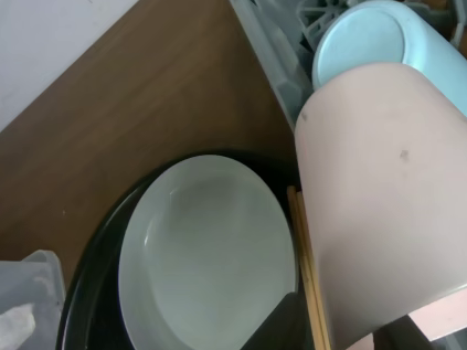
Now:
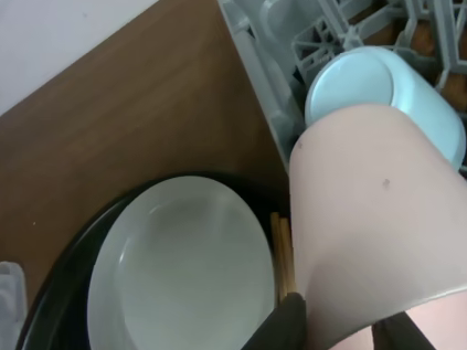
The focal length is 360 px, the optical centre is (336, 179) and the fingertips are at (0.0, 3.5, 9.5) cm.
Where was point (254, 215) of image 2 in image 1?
[270, 191]
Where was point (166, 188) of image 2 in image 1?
[182, 169]
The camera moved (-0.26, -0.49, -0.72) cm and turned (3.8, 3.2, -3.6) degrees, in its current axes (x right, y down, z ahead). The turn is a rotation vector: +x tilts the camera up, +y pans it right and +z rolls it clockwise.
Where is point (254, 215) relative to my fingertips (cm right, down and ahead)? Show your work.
Same point in image 1: (270, 191)
Lens distortion: small
With the camera's turn undone = (270, 191) rotated by (-3.8, -3.2, 3.6) degrees = (247, 210)
Parallax in x = 247 − 254 = -7 px, too small to triangulate
Depth ≈ 27.5 cm
Right of the camera = (x − centre x) × depth / focal length = (254 − 336) × 27.5 / 360 = -6.3 cm
Down from the camera = (y − centre y) × depth / focal length = (215 − 179) × 27.5 / 360 = 2.8 cm
Offset = (right, down, depth) − fingertips = (-6.3, 2.8, 27.5) − (0.0, 3.5, 9.5) = (-6.3, -0.7, 18.0) cm
Would the fingertips close on that exact spot? no
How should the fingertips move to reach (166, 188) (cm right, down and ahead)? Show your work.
Same point in image 1: (182, 169)
Lens distortion: small
With the camera's turn undone = (182, 169) rotated by (-3.8, -3.2, 3.6) degrees = (158, 182)
Parallax in x = 158 − 166 = -8 px, too small to triangulate
Depth ≈ 31.5 cm
Right of the camera ≈ -15.1 cm
Down from the camera ≈ 0.7 cm
Offset = (right, down, depth) − fingertips = (-15.1, 0.7, 31.5) − (0.0, 3.5, 9.5) = (-15.1, -2.8, 22.0) cm
Would the fingertips close on that exact spot? no
